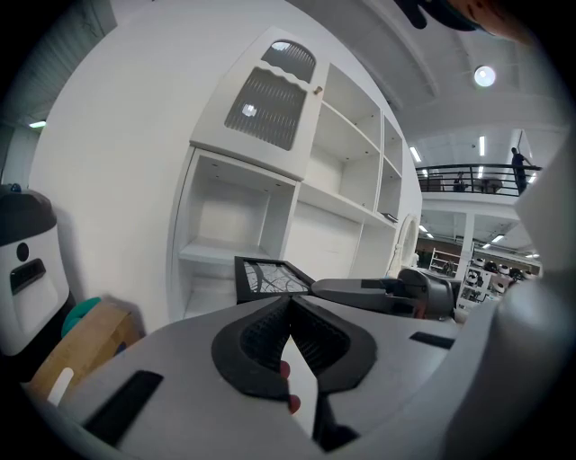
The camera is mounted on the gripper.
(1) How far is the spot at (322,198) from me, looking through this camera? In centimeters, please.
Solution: 50.6 cm.
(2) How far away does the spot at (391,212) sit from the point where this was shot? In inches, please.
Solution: 28.6 in.
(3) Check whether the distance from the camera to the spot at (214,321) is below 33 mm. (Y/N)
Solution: N.
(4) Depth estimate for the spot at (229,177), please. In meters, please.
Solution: 0.429 m.
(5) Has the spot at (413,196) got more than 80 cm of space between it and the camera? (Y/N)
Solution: Y.
